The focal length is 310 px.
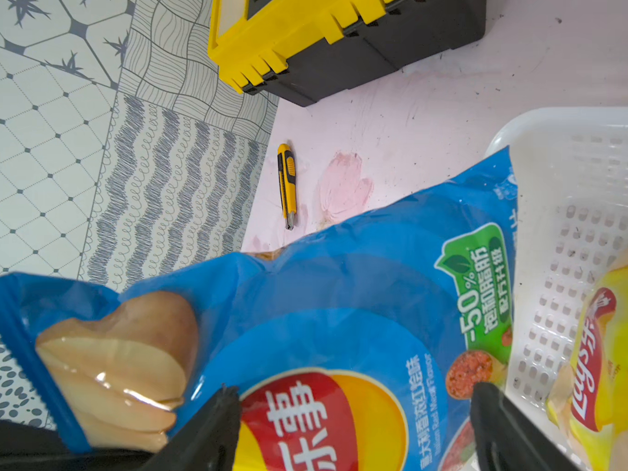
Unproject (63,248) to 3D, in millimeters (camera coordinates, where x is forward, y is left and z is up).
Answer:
(569, 408, -19)

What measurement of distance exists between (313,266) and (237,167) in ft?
1.996

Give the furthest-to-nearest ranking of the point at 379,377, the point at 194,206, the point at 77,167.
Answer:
1. the point at 194,206
2. the point at 77,167
3. the point at 379,377

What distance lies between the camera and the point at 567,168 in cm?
22.6

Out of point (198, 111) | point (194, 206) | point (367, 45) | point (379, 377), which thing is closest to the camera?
point (379, 377)

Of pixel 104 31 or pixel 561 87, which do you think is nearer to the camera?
pixel 561 87

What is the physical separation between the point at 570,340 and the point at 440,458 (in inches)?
8.17

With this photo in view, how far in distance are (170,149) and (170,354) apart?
1.882 feet

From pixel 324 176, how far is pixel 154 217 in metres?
0.344

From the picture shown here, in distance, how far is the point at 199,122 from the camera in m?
0.620

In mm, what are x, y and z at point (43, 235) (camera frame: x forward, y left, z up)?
(548, 422, 1)

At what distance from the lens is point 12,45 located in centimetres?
45.8

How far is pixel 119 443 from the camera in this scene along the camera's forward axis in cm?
12.4

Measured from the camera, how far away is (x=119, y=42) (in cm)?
51.7

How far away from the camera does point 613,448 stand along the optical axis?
0.124m

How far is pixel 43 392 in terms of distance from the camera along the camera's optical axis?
11.7 centimetres

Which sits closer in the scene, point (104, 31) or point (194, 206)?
point (104, 31)

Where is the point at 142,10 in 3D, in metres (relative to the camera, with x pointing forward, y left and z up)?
(0.519, 0.268, 0.335)

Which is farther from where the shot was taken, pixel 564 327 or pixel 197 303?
pixel 564 327

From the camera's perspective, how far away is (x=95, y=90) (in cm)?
52.1

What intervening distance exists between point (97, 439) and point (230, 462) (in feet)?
0.198

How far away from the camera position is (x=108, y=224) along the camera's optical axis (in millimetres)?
594

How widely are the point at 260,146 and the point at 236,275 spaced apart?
0.623 m
